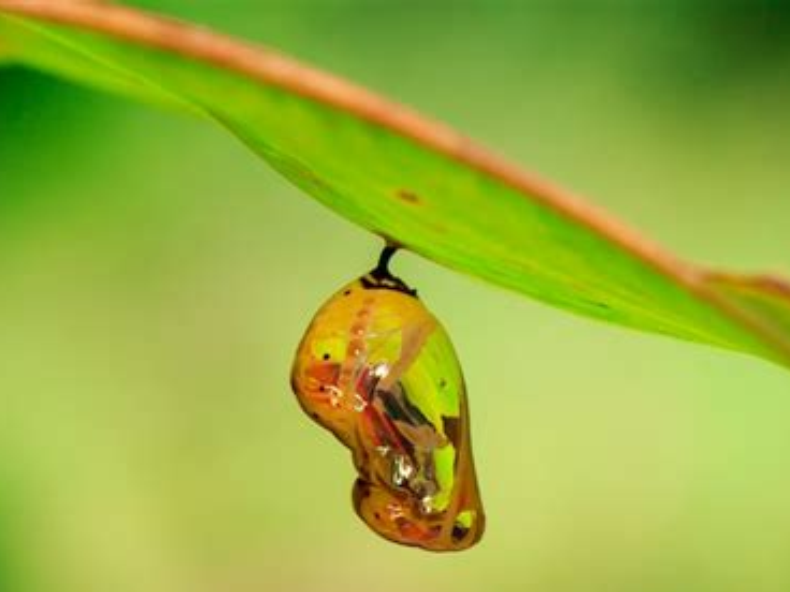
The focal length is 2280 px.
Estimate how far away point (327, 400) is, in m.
0.162
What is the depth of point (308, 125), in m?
0.101
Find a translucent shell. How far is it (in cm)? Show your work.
Location: (393, 412)
Edge pixels: (346, 286), (445, 550)
Span in the image = sqrt((445 - 346)**2 + (550 - 286)**2) = 282 px
Real span ~ 2.0 cm
Depth = focal length * real span / span in the image = 2280 * 2.0 / 282 = 16.2 cm
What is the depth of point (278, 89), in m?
0.099
